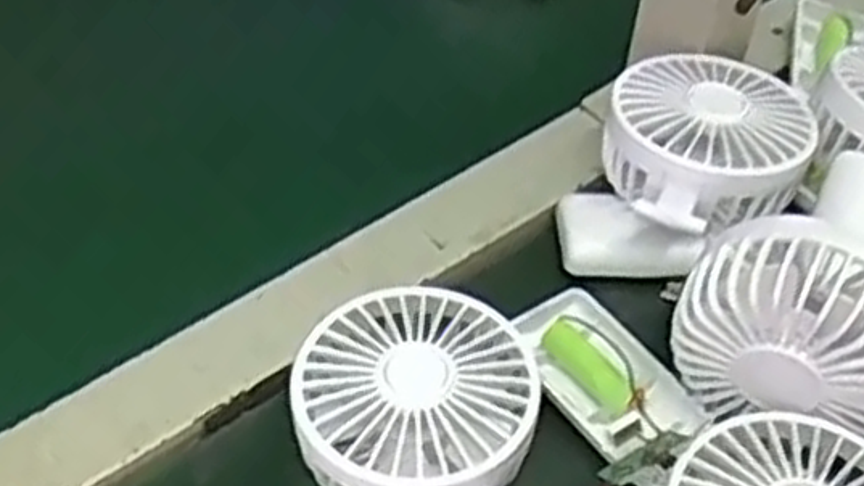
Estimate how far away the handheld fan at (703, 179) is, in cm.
49.8
